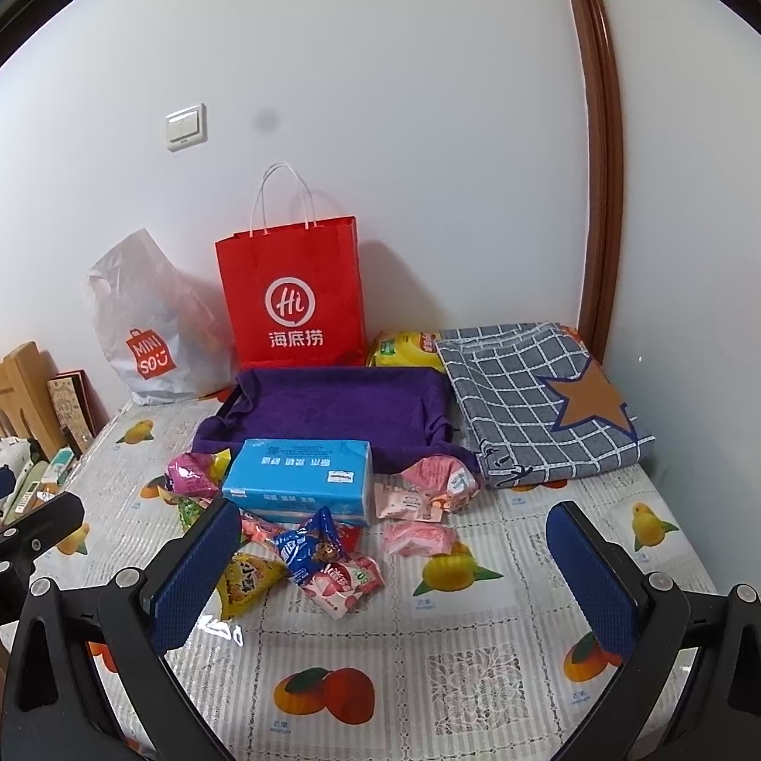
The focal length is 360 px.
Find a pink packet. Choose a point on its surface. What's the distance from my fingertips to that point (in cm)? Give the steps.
Where the fingertips would meet: at (397, 498), depth ≈ 12.9 cm
Pink packet: at (420, 538), depth ≈ 32.4 cm
Forward = object depth - fingertip depth = 32.4 - 12.9 = 19.5 cm
Right of the fingertips ≈ 2.3 cm
Down from the fingertips ≈ 9.6 cm
Straight-line distance = √(forward² + right² + down²) = √(19.5² + 2.3² + 9.6²) = 21.9 cm
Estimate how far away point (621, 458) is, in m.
0.403
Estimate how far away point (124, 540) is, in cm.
32.9
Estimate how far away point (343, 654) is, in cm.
24.8
